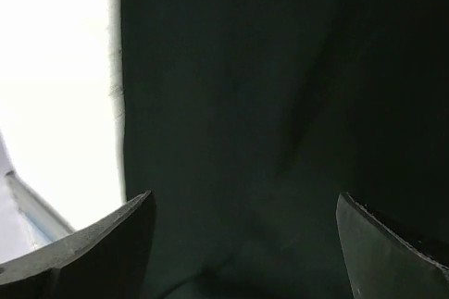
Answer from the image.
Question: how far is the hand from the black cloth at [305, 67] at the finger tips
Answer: The black cloth at [305, 67] is located 2.4 in from the end effector's fingertips.

